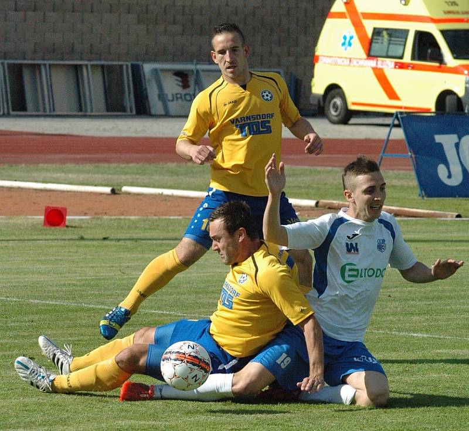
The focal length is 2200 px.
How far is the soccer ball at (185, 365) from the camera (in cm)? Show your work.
Endpoints: (160, 365), (211, 365)
Actual size ≈ 28.3 cm
Apparent size = 211 - 160 = 51 px
Depth = focal length * actual size / apparent size = 2200 * 28.3 / 51 = 1220.8 cm
